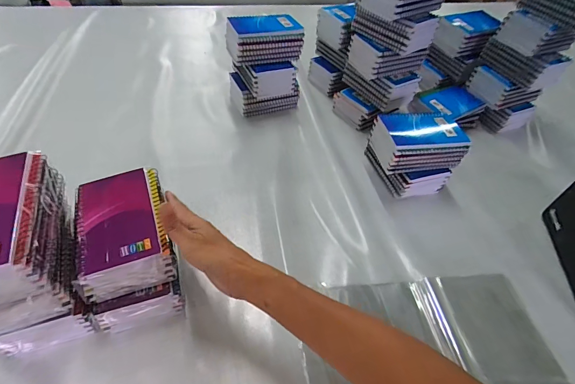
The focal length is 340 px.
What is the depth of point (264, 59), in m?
0.636
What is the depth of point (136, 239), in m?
0.363
